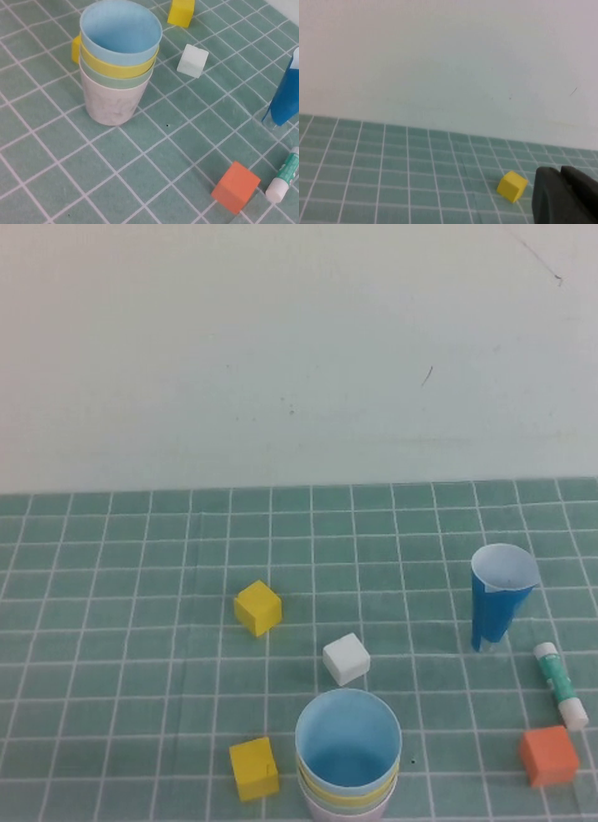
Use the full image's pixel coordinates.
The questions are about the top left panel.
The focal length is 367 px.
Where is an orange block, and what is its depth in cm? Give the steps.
Location: (237, 187)
Edges: (223, 205), (248, 170)
Apparent size = √((248 - 223)² + (205 - 170)²) = 43 px
Actual size ≈ 4.8 cm
Depth = focal length × actual size / apparent size = 367 × 4.8 / 43 = 41.0 cm
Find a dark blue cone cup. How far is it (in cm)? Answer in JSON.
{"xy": [298, 90], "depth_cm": 41.7}
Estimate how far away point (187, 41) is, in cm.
56.7
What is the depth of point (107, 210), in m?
0.377
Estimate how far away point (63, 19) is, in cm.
52.6
